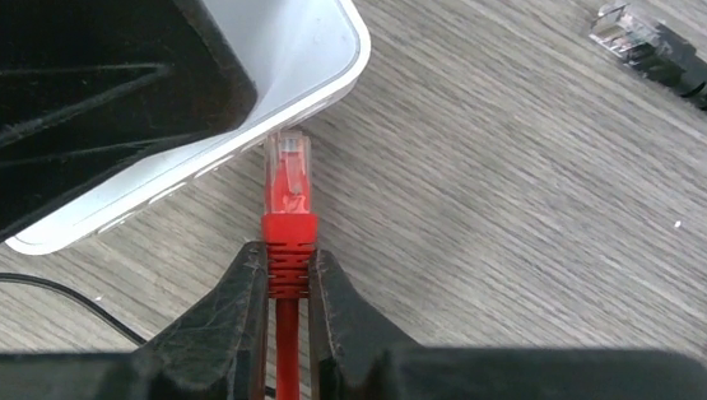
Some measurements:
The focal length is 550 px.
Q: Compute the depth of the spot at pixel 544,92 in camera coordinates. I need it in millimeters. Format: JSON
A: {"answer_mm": 161}
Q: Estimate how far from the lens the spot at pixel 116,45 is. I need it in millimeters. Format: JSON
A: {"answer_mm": 82}
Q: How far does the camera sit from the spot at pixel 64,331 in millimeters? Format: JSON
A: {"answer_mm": 149}
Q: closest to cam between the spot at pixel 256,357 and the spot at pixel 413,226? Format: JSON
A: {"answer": "spot at pixel 256,357"}
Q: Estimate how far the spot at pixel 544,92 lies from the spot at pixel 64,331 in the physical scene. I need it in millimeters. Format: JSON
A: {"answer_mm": 152}
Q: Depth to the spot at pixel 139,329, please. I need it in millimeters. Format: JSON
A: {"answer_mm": 151}
